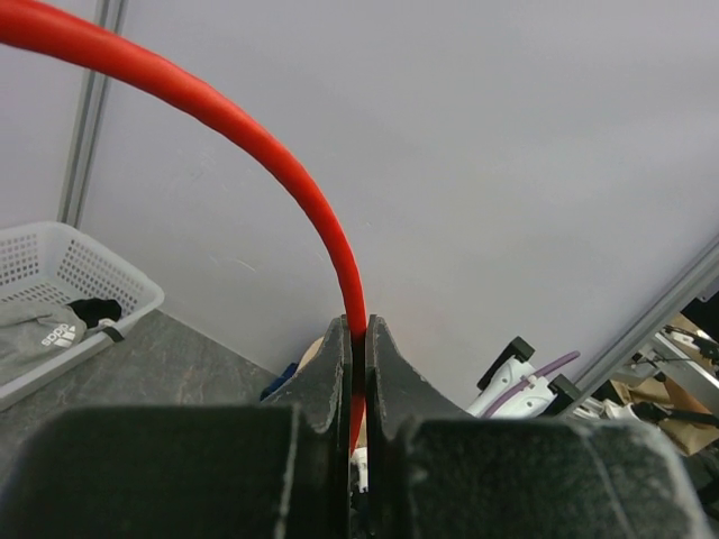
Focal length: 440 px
The distance between the lens and the spot at pixel (570, 368) is 81.5 cm.
The estimated depth of the spot at pixel (691, 236) from the camera is 68.8 cm.
Of the spot at pixel (169, 235) and the spot at pixel (451, 162), the one sitting further away is the spot at pixel (169, 235).
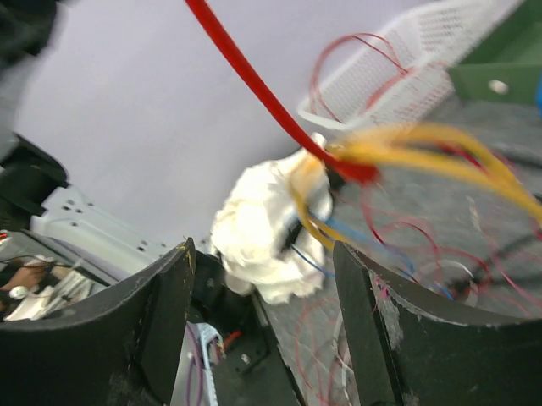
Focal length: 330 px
The distance between the lens and the spot at pixel (274, 224) is 52.1 cm.
The estimated depth of the spot at pixel (339, 85) from the camera is 75.6 cm.
Of the spot at pixel (146, 383) and the spot at pixel (53, 102), the one sitting further away is the spot at pixel (53, 102).
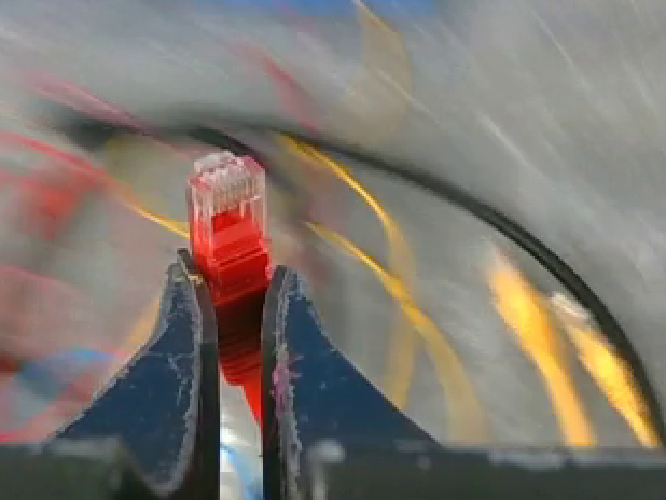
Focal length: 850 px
The distance between the lens and the spot at pixel (580, 382) is 31.3 cm.
The estimated depth of the spot at pixel (544, 341) from the camera is 31.8 cm.
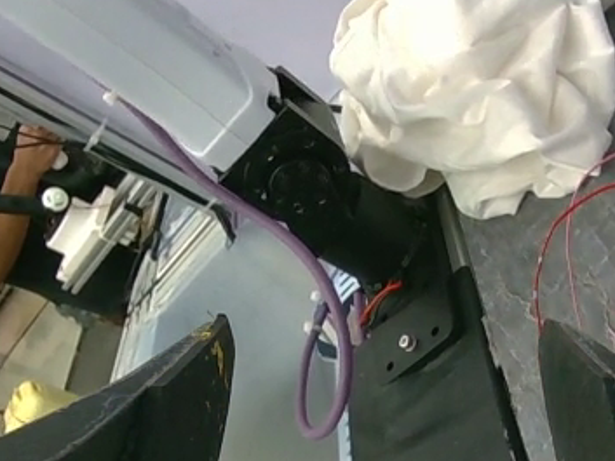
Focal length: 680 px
The distance between the lens and the spot at pixel (61, 298) is 152.6 cm.
The estimated depth of the spot at pixel (575, 442) from the camera is 11.5 cm.
